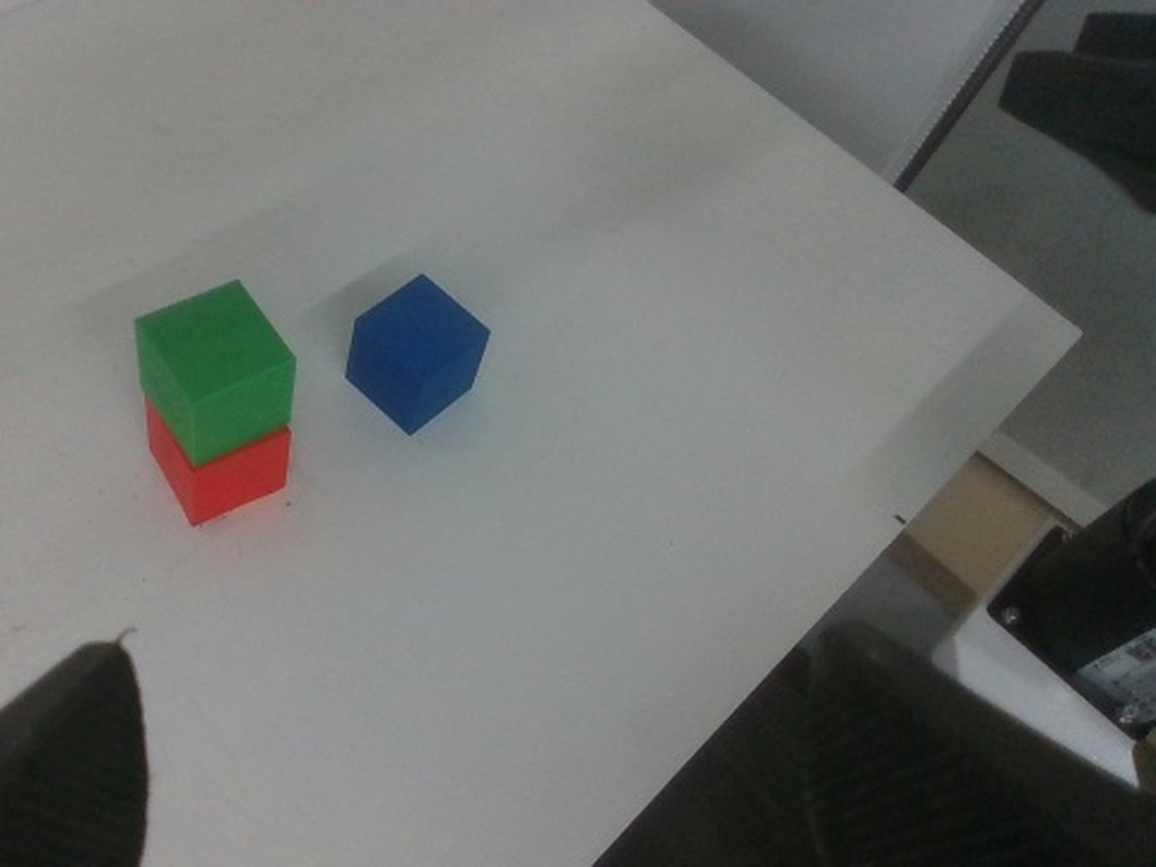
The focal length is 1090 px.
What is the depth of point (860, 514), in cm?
58.3
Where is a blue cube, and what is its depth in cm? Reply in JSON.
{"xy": [420, 338], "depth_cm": 53.7}
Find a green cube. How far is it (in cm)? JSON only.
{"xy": [215, 360], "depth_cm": 44.7}
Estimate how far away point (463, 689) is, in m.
0.50
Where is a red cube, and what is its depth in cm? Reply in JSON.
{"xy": [215, 485], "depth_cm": 49.7}
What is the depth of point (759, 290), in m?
0.66
